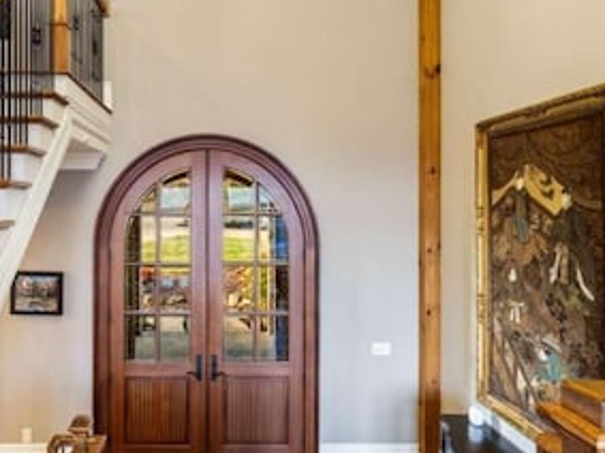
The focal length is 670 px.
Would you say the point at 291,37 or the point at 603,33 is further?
the point at 291,37

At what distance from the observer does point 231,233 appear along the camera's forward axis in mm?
4956

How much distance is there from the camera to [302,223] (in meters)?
5.00

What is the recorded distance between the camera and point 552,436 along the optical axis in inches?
48.0

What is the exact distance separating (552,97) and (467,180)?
126 centimetres

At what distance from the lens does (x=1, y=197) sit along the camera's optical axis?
265cm

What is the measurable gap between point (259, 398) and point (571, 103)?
9.92 feet

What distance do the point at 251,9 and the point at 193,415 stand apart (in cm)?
302

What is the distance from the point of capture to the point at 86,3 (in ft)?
14.0

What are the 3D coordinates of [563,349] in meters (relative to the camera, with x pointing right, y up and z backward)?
(1.10, -0.52, -3.13)

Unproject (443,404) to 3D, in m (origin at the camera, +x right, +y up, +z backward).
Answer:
(0.93, -1.22, -4.89)

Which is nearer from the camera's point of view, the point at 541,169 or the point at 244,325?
the point at 541,169

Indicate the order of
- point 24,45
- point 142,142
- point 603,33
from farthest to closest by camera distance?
1. point 142,142
2. point 24,45
3. point 603,33

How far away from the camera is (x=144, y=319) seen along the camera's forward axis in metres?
4.89

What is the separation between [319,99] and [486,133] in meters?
1.40

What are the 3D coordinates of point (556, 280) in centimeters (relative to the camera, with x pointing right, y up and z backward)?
(109, -23, -318)

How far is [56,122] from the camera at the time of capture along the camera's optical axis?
3285 millimetres

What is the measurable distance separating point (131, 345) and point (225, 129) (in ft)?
5.71

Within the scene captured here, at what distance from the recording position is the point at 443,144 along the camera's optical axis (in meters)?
4.93

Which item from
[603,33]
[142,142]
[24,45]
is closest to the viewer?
[603,33]

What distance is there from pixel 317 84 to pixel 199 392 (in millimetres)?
2423

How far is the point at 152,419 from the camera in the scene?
16.0 ft

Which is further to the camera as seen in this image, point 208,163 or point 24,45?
point 208,163
